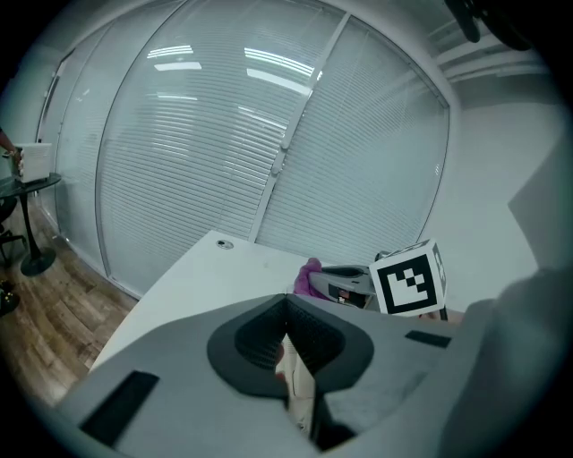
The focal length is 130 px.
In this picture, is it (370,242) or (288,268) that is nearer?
(288,268)

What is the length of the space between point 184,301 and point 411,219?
117.7 centimetres

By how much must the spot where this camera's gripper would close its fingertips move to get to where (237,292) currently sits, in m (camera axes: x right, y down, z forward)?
(-0.137, 0.107, 0.202)

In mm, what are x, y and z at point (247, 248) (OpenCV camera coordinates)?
(-172, 81, 547)

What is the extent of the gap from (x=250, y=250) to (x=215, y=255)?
0.15 meters

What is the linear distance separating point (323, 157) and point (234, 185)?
411mm

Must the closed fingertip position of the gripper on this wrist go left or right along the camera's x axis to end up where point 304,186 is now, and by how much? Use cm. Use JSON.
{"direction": "right", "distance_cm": 6.4}

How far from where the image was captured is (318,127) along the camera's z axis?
0.51 m

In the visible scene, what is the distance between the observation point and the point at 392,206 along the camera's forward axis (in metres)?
0.68

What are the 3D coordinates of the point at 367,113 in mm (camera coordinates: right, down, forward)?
(398, -587, 501)

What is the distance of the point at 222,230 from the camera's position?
58.7cm

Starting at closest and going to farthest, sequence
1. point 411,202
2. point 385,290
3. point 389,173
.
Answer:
point 385,290 < point 389,173 < point 411,202

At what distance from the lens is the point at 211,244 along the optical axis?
1.526ft

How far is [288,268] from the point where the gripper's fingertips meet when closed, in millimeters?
418

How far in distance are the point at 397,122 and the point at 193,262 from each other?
115.0 centimetres

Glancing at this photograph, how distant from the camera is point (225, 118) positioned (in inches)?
17.43

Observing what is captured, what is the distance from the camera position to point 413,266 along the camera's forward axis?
10.1 centimetres

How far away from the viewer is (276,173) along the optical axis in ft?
1.72

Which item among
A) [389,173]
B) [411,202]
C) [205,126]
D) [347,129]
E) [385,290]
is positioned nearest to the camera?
[385,290]

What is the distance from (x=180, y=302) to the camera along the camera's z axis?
0.21 meters

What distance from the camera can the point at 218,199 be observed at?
1.785ft

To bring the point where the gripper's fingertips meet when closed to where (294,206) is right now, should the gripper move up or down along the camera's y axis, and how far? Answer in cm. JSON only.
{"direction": "up", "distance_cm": 15.6}

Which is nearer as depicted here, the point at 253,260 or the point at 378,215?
the point at 253,260

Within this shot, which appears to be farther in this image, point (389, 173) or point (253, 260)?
point (389, 173)

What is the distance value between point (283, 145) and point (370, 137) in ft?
1.48

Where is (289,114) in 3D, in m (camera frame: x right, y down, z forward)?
(0.003, -0.487, 0.471)

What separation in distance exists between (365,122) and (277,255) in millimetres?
781
